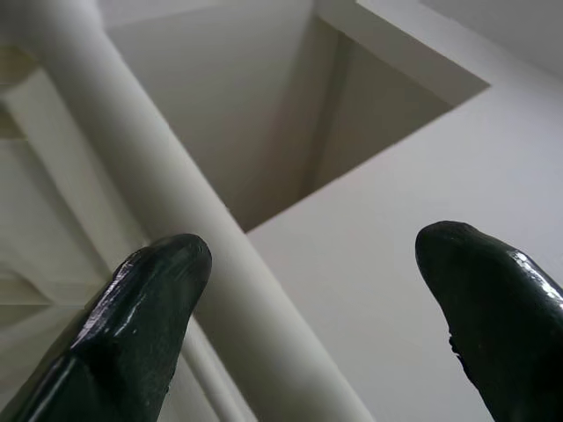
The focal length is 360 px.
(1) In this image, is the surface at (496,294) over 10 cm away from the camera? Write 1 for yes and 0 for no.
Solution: 0
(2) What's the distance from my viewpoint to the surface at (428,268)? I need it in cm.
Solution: In camera coordinates, the surface at (428,268) has a depth of 9.7 cm.
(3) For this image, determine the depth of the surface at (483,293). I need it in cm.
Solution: Measured from the camera, the surface at (483,293) is 7.1 cm away.
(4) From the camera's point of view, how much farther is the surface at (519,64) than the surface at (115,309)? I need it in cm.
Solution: The range offset of the surface at (519,64) beyond the surface at (115,309) is 80.1 cm.
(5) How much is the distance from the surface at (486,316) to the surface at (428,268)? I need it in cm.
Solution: The distance of the surface at (486,316) from the surface at (428,268) is about 2.6 cm.
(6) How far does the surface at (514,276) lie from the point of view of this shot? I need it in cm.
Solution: The surface at (514,276) has a depth from the camera of 6.5 cm.
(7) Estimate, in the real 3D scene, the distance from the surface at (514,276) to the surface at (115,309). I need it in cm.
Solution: As the crow flies, the surface at (514,276) to the surface at (115,309) is 7.2 cm.
